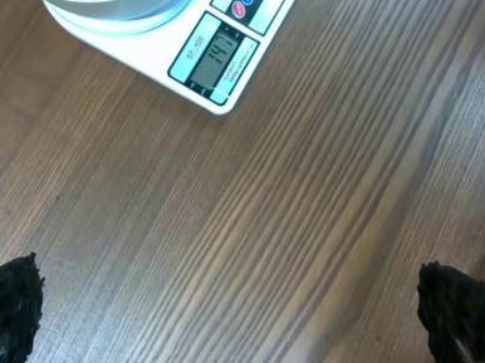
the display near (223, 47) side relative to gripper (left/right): left
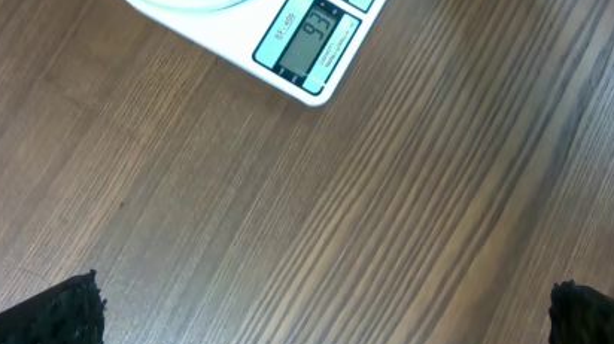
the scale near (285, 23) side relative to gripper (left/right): left
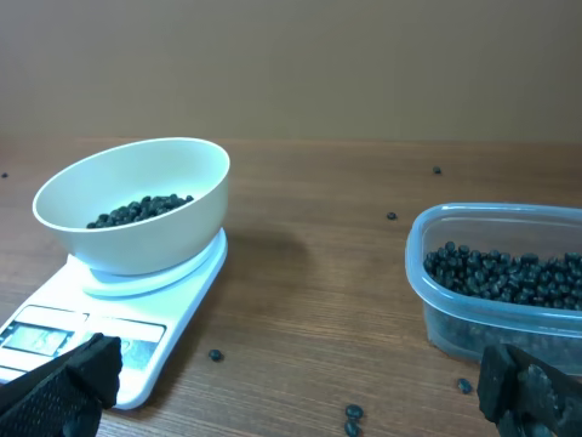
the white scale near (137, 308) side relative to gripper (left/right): left
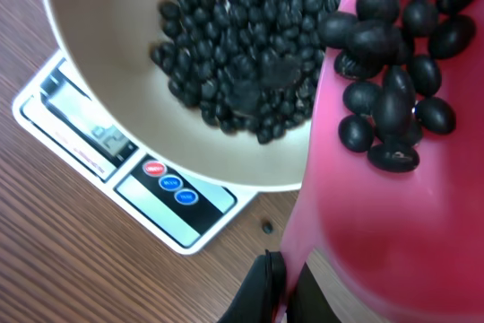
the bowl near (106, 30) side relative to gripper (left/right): left
